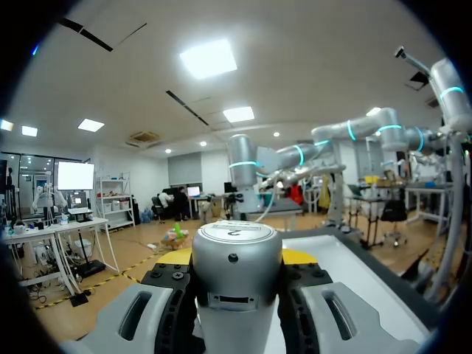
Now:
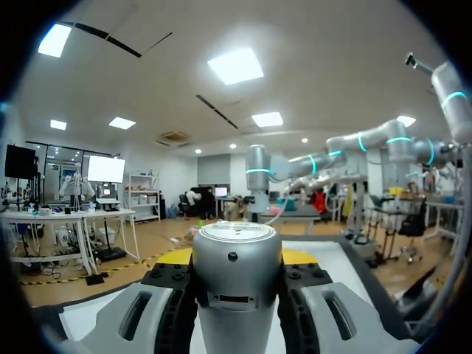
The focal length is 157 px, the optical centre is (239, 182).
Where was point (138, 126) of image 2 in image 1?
[107, 128]
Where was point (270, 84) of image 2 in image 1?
[243, 78]
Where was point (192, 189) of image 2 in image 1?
[164, 191]
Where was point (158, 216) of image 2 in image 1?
[132, 222]
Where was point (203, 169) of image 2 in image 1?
[174, 169]
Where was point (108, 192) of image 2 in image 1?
[79, 200]
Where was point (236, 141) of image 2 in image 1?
[206, 139]
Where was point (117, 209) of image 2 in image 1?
[90, 218]
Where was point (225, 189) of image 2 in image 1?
[197, 188]
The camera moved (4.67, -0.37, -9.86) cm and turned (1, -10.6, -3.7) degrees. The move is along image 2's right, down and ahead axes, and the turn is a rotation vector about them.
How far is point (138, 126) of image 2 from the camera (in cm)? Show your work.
Same point in image 1: (107, 128)
Lens distortion: too large to triangulate
Depth ≈ 311.9 cm
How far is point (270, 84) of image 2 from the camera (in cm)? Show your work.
Same point in image 1: (243, 78)
Lens distortion: too large to triangulate
Depth ≈ 208.0 cm
